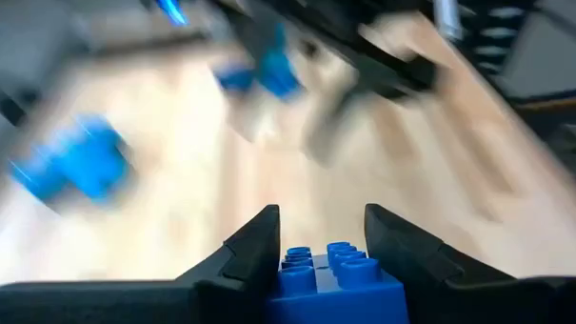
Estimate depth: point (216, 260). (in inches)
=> About 2.6in.
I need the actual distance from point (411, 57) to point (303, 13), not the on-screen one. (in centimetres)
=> About 8.2cm.
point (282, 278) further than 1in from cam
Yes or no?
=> Yes.
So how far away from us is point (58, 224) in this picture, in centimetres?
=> About 38.4cm.
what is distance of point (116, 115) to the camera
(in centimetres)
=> About 52.1cm.
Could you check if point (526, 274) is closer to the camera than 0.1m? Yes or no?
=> No.
